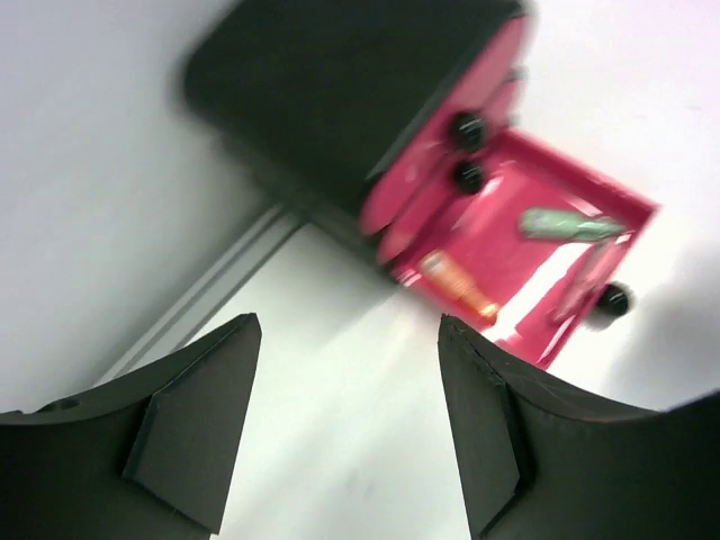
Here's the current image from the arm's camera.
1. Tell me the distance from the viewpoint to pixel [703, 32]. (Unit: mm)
435
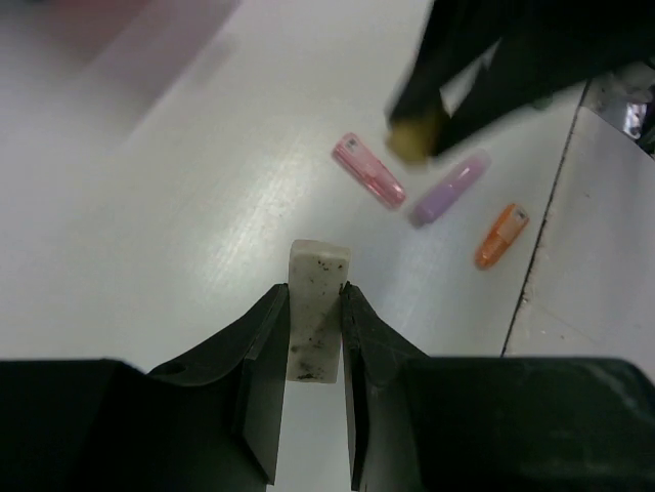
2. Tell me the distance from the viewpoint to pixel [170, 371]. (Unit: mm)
73
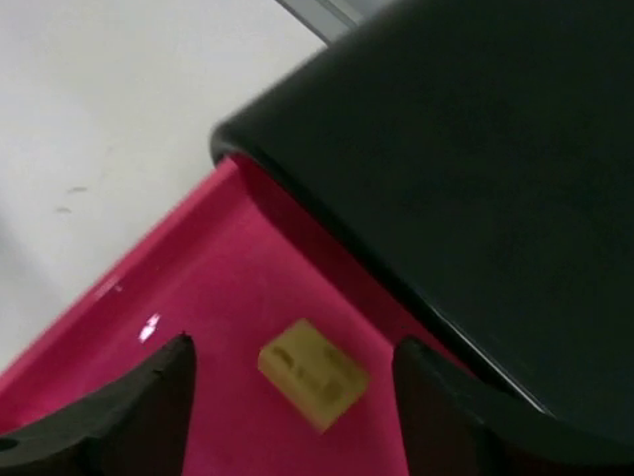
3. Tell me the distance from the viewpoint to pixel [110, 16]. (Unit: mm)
414
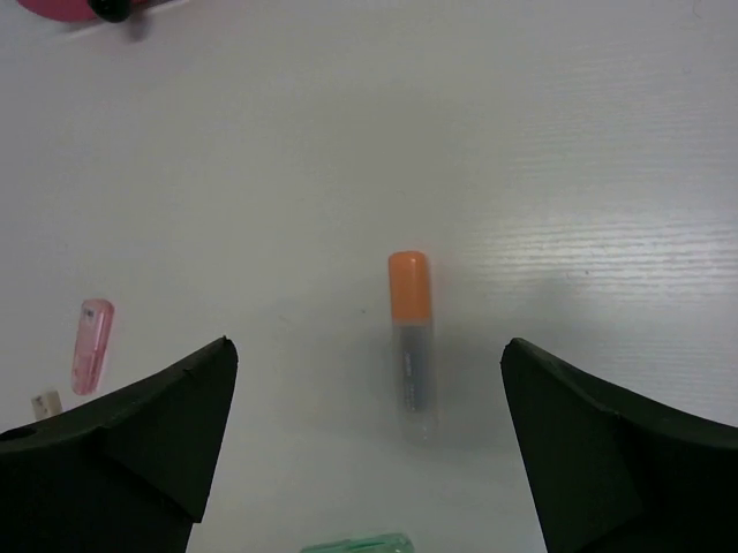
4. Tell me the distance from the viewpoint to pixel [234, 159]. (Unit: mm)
340
